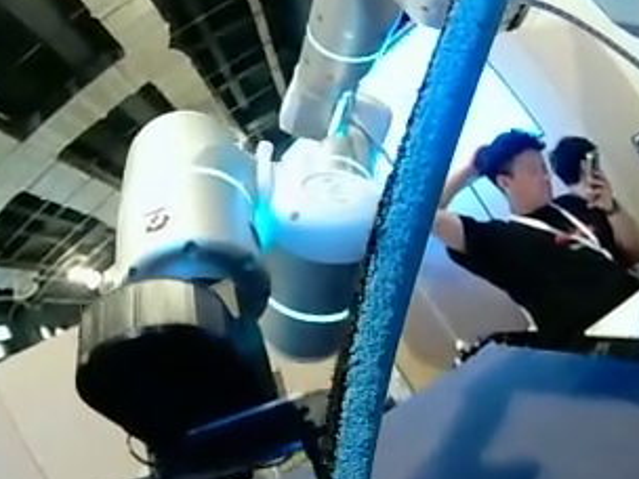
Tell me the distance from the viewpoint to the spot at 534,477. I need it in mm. Approximately 324 mm.
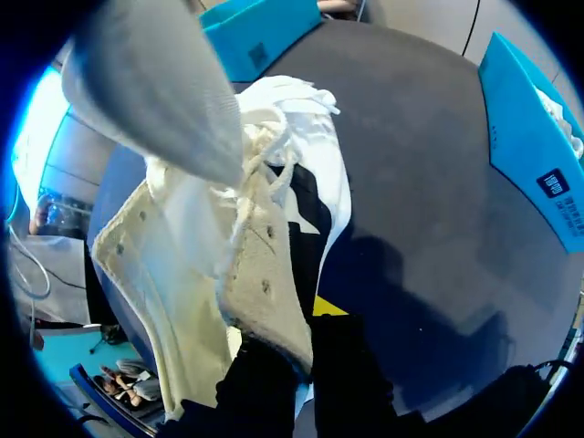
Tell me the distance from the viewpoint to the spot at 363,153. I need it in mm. Approximately 209 mm.
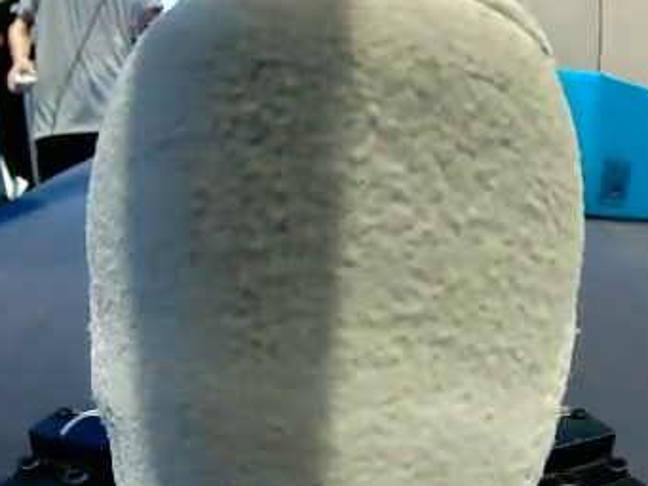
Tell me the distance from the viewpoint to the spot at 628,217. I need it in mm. Approximately 332 mm.
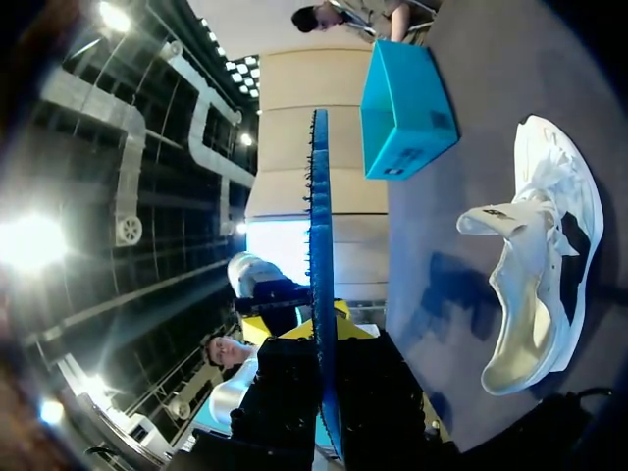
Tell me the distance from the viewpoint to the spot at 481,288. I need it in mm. Approximately 284 mm.
